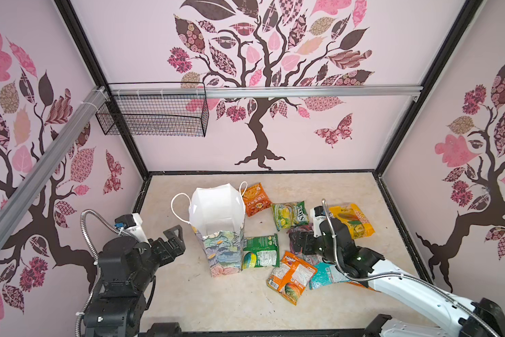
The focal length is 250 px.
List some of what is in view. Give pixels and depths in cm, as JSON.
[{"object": "orange white snack bag", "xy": [290, 277], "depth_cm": 86.0}, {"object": "black wire basket", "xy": [171, 115], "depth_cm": 81.4}]
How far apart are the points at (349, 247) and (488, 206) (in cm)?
45.9
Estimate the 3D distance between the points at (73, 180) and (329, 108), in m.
0.979
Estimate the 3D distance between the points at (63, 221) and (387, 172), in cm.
134.8
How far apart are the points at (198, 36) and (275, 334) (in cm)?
99.0
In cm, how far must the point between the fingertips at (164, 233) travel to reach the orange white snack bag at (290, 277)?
45.6
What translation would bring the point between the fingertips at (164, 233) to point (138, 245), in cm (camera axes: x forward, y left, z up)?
-20.3, -2.3, 1.0
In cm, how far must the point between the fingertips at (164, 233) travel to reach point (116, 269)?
23.3
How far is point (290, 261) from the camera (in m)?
0.909
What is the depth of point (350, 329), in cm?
80.9
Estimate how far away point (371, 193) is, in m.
1.158
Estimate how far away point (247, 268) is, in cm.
90.4
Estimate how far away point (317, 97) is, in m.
0.993
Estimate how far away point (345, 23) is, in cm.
78.7
